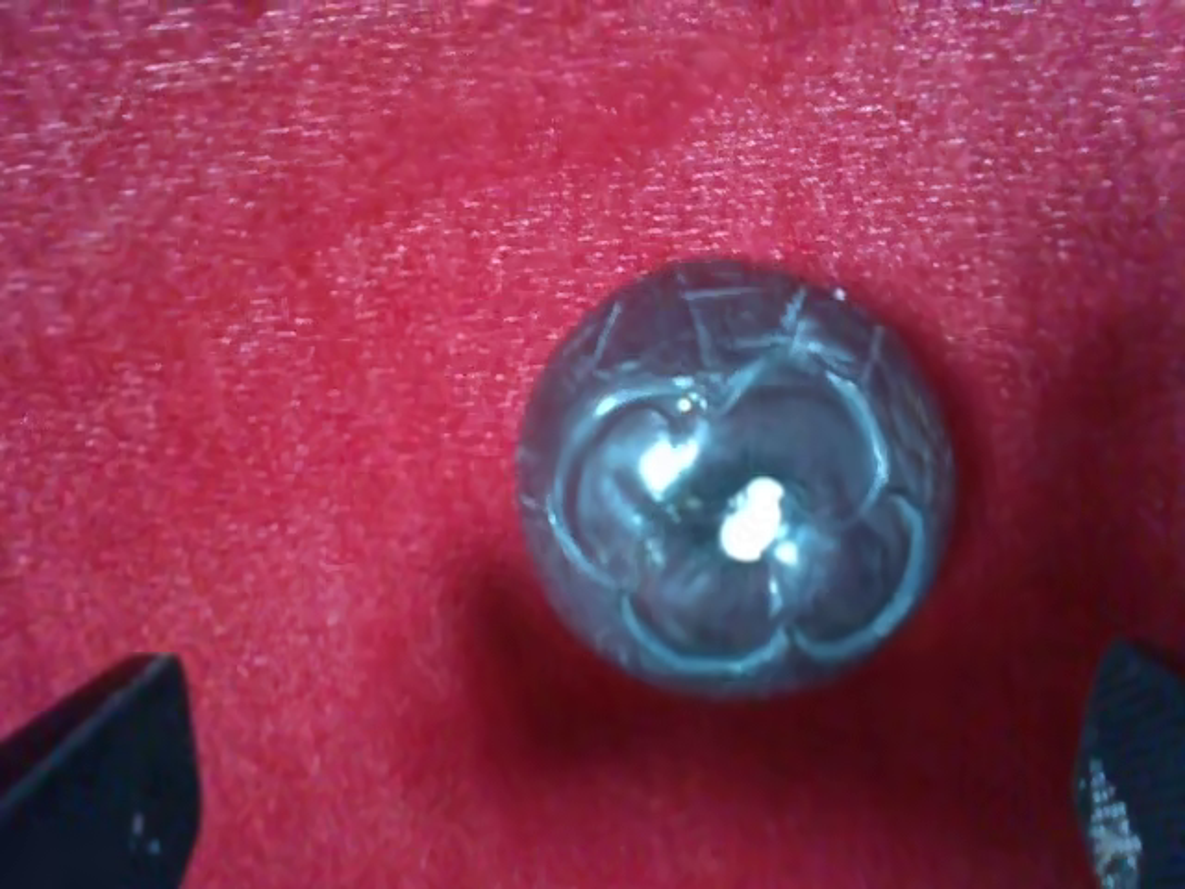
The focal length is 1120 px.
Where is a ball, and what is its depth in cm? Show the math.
Pixel: (734, 476)
Edges: (522, 429), (943, 534)
Size in pixels = √((943 − 522)² + (534 − 429)²) = 434 px
Actual size ≈ 5.6 cm
Depth = focal length × actual size / size in pixels = 1120 × 5.6 / 434 = 14.5 cm
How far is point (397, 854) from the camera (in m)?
0.205
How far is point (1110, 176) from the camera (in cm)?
17.9
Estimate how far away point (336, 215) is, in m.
0.178
